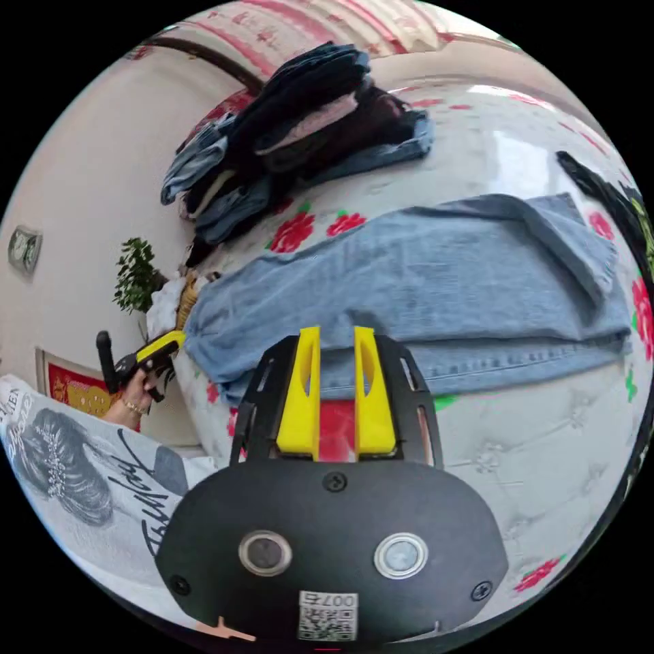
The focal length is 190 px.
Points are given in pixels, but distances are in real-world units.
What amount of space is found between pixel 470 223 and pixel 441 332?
0.506 ft

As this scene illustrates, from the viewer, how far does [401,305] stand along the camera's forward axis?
198mm

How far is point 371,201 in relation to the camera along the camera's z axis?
28.4cm

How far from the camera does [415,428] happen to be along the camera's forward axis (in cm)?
6.1

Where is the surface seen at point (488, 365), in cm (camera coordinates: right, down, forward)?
(14.6, 2.9, 13.8)

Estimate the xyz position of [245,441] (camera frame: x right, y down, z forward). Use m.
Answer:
(-0.032, 0.040, 0.062)

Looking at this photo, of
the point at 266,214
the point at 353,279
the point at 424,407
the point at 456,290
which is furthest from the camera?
the point at 266,214

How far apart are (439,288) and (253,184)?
1.768 feet

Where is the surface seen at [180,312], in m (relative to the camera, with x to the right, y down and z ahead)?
(-0.541, -0.079, 0.571)

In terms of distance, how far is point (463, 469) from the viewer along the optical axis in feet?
0.395

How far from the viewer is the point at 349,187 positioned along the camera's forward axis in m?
0.333

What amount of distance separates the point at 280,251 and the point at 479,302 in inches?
14.71

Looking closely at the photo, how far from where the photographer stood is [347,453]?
0.593 ft

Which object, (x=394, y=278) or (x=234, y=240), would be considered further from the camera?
(x=234, y=240)

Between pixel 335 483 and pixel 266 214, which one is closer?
pixel 335 483

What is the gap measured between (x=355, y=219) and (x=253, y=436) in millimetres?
332

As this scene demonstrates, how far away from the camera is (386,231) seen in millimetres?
238

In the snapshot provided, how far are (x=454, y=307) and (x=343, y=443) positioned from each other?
182mm

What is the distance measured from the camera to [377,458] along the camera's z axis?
5.8cm

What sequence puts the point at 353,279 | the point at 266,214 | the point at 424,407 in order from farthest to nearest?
the point at 266,214, the point at 353,279, the point at 424,407

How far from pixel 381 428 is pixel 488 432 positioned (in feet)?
0.477

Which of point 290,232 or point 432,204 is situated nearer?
point 432,204

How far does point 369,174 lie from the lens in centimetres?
31.5
